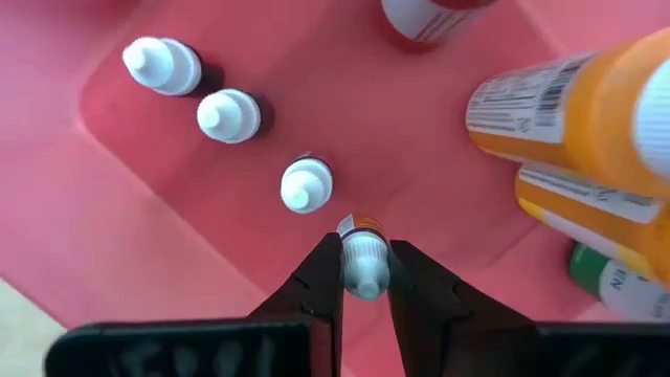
the small white-capped bottle at (163, 64) measured width: 1.7 cm
physical length of the small white-capped bottle at (163, 64): 2.5 cm
